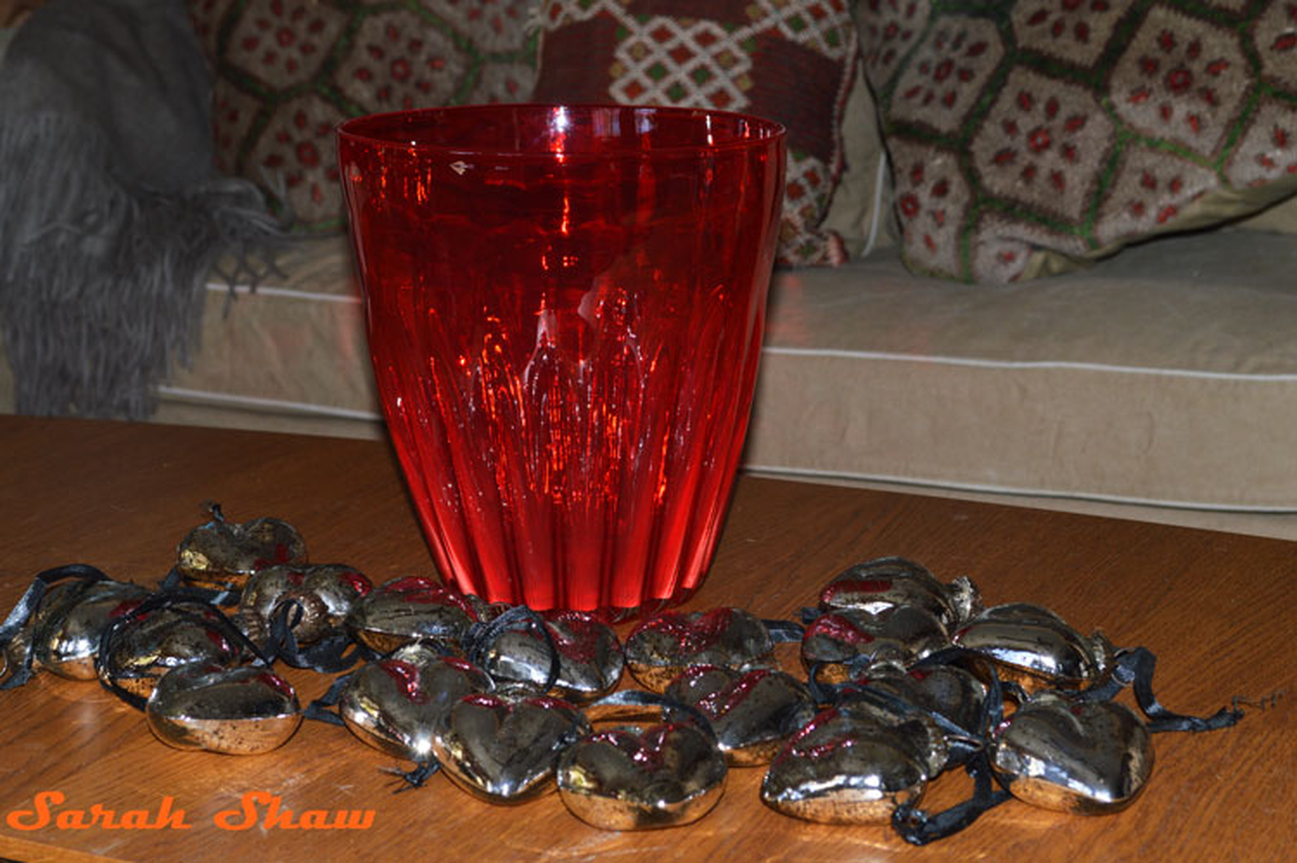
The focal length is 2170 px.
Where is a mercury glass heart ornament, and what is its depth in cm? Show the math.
Pixel: (855, 765)
Endpoints: (761, 789), (945, 742)
Apparent size = sqrt((945 - 761)^2 + (789 - 742)^2) = 190 px
Real size: about 7.3 cm
Depth = focal length * real size / apparent size = 2170 * 7.3 / 190 = 83.4 cm
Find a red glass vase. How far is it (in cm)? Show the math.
Pixel: (568, 334)
Endpoints: (547, 106), (588, 607)
Apparent size = sqrt((588 - 547)^2 + (607 - 106)^2) = 503 px
Real size: about 22.7 cm
Depth = focal length * real size / apparent size = 2170 * 22.7 / 503 = 97.9 cm
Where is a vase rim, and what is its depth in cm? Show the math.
Pixel: (562, 130)
Endpoints: (338, 130), (784, 130)
Apparent size = 784 - 338 = 446 px
Real size: about 22.3 cm
Depth = focal length * real size / apparent size = 2170 * 22.3 / 446 = 108.5 cm
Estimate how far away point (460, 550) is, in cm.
104.2
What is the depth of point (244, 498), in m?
1.215
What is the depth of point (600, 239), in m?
0.938
